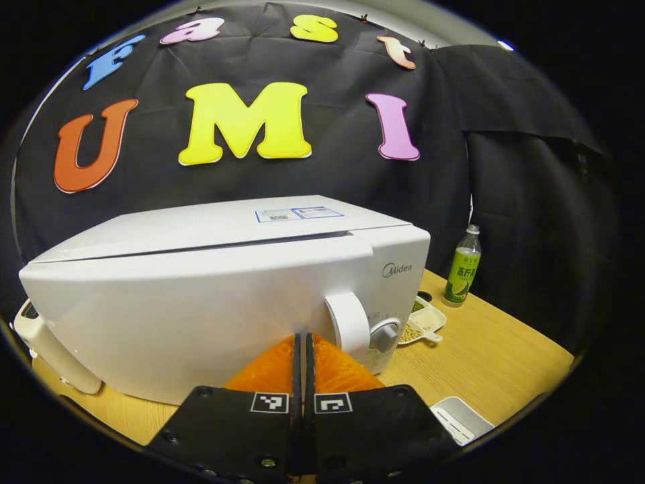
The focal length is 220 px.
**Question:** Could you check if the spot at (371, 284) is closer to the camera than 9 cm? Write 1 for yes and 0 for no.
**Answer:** 0

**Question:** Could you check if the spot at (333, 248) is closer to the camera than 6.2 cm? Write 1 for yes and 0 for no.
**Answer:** 0

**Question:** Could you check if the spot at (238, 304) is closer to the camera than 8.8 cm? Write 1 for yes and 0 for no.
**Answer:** 0

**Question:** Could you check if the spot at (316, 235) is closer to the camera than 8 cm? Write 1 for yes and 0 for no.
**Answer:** 0

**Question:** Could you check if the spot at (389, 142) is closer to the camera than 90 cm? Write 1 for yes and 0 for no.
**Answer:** 1

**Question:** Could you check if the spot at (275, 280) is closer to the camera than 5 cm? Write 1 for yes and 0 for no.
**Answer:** 0

